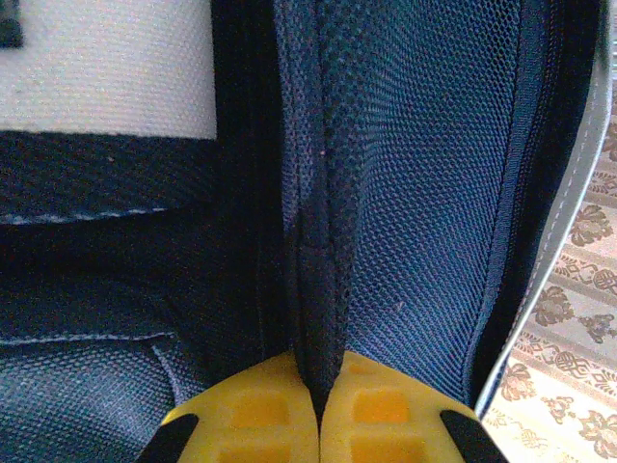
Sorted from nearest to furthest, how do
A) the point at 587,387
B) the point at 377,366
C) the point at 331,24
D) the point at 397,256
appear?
the point at 331,24
the point at 377,366
the point at 397,256
the point at 587,387

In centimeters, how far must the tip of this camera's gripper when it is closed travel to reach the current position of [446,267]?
5.2

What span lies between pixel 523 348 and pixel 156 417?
680mm

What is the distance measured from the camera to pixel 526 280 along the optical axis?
13.8 centimetres

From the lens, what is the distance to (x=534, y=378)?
607 millimetres

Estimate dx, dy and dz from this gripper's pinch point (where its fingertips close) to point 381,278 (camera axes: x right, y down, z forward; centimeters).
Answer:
(1.8, -2.1, 1.1)

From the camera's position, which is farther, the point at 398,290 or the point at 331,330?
the point at 398,290

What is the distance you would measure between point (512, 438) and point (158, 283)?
0.725 meters

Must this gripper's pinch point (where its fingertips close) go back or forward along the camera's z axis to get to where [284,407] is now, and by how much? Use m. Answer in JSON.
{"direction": "back", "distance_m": 0.027}

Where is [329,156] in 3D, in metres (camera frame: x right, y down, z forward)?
(0.003, -0.013, 0.063)

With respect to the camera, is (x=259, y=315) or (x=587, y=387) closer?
(x=259, y=315)

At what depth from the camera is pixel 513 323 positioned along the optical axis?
0.141 m

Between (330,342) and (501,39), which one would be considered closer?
(330,342)

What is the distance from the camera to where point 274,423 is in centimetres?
6.6

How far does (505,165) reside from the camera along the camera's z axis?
122 millimetres

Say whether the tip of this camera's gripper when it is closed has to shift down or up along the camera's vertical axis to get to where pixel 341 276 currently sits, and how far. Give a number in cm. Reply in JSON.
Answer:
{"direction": "up", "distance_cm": 2.6}

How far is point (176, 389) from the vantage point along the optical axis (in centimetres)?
8.8

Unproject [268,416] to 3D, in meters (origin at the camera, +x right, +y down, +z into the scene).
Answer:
(-0.008, 0.034, 0.070)

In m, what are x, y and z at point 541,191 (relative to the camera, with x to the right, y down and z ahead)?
(0.080, -0.014, 0.130)

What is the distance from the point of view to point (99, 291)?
0.081 m

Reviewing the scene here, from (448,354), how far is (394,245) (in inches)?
1.95

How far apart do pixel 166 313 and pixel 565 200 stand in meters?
0.129

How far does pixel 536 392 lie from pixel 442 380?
60.9cm

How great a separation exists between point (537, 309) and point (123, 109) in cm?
70.5

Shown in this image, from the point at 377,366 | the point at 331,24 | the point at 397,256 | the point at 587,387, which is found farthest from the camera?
the point at 587,387

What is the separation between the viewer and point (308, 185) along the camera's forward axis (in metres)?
0.064

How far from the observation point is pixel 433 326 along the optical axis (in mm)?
118
